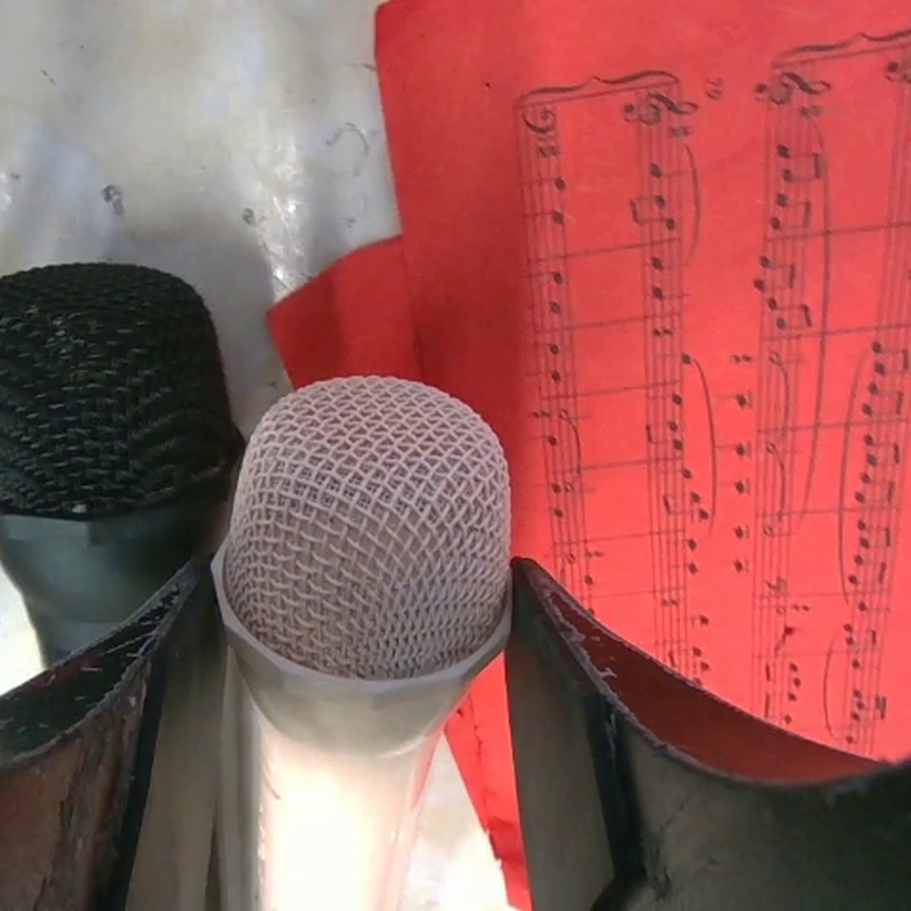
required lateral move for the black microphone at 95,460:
left
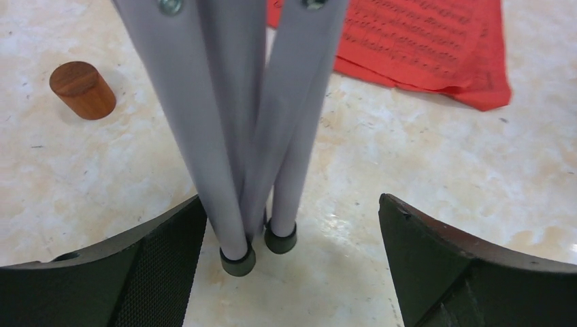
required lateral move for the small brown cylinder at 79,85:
left
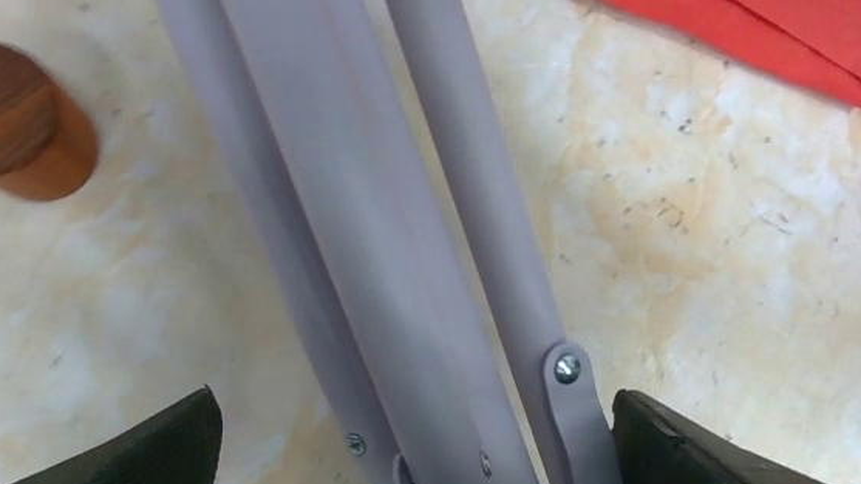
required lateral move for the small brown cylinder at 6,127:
left
